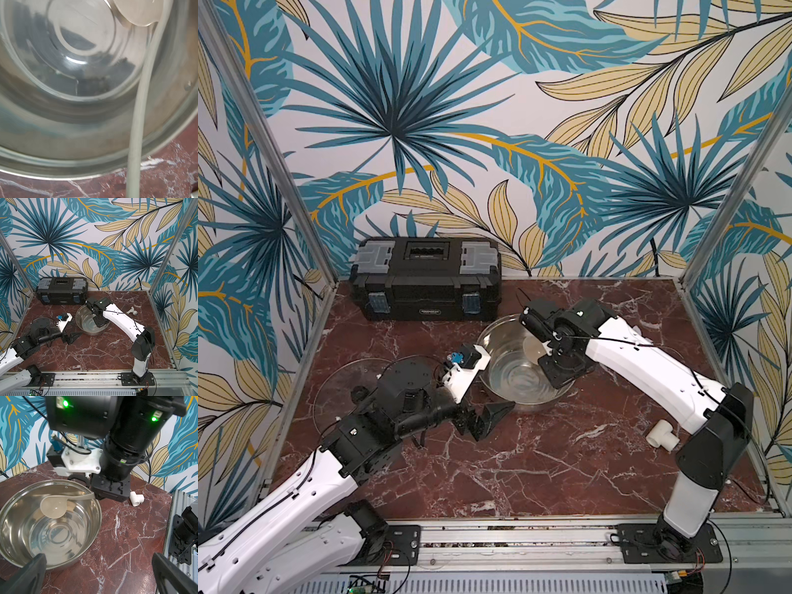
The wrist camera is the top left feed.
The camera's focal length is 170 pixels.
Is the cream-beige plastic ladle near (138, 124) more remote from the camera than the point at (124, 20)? No.
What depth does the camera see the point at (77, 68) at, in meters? 0.249 m.
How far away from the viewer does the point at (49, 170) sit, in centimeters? 15.3 cm.
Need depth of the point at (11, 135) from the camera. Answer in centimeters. 17.1 cm.
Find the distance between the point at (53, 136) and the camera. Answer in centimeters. 18.6 cm.
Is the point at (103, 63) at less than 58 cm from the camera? Yes.
